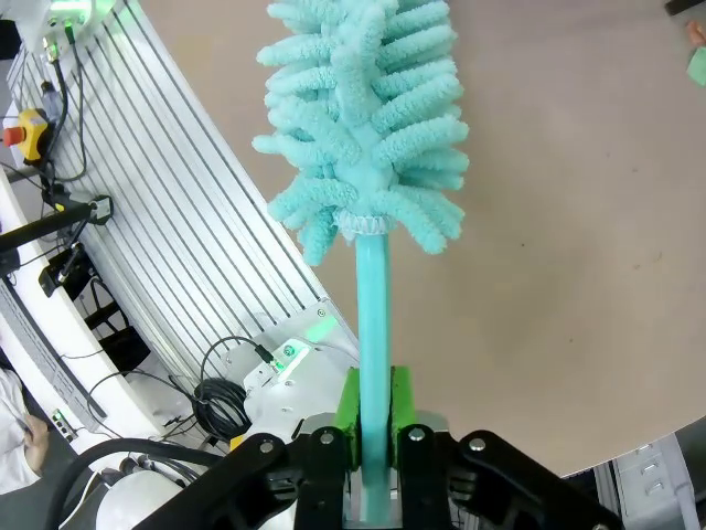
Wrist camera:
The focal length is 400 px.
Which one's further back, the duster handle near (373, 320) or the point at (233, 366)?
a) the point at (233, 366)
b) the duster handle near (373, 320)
a)

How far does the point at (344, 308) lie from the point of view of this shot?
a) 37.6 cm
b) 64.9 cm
a)

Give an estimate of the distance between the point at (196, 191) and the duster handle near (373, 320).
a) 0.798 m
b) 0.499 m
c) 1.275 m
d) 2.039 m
b)

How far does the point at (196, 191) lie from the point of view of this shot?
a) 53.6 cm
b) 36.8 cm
a)

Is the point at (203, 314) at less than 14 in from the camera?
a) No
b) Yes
a)

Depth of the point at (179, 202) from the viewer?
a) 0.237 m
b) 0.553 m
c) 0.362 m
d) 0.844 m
b)

